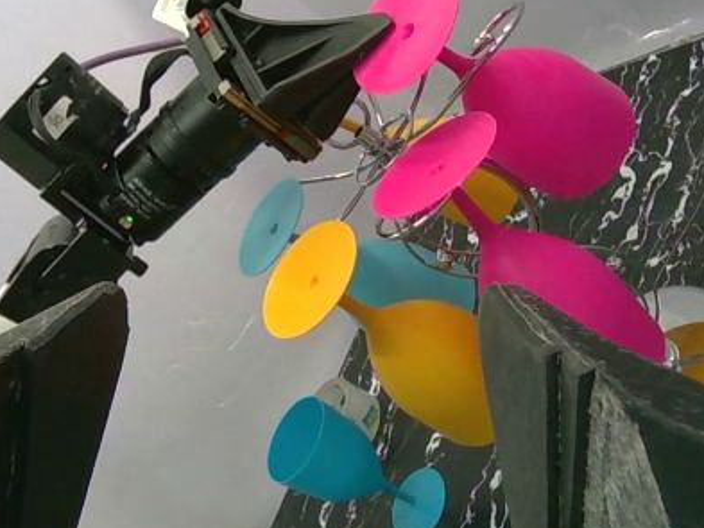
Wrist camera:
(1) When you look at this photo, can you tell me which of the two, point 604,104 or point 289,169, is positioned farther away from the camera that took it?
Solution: Farther: point 289,169
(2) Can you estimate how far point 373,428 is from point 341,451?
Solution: Roughly 216 millimeters in a straight line.
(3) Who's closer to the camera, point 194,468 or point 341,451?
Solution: Point 341,451 is closer to the camera.
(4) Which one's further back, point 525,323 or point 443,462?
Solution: Point 443,462, I'd say.
